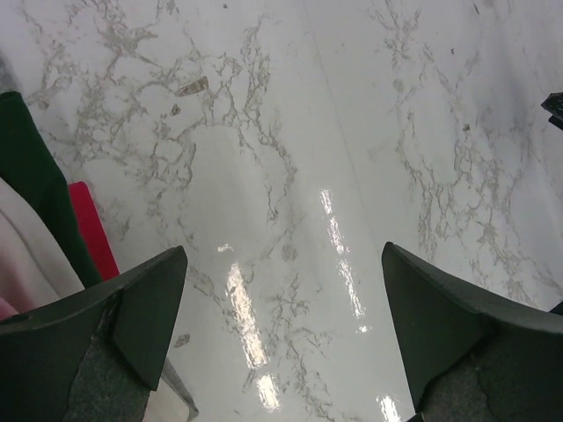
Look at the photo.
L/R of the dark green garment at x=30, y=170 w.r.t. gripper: Left.
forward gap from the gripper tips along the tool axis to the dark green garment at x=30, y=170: 2.4 cm.
